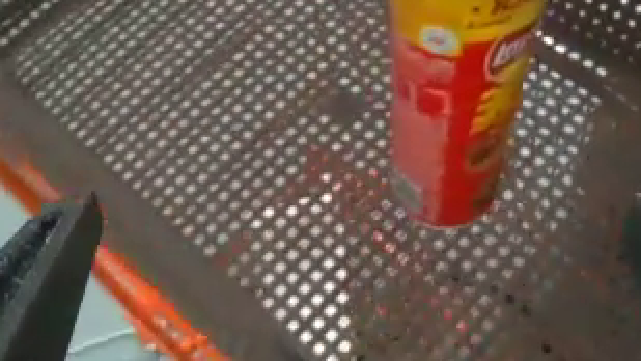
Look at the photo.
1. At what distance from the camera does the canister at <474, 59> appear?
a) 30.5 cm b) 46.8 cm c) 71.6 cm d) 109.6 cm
a)
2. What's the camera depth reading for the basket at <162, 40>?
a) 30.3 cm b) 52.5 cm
b)
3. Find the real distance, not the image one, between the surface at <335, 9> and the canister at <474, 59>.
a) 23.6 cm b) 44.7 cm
a)
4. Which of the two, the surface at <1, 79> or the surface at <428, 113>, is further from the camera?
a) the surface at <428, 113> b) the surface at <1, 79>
b)
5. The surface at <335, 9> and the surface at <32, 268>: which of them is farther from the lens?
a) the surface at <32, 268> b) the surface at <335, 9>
b)
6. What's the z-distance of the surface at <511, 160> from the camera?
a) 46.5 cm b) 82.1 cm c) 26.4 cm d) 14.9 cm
a)
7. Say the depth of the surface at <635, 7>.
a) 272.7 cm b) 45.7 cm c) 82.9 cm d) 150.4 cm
b)
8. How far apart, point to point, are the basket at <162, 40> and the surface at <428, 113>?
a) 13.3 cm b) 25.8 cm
b)
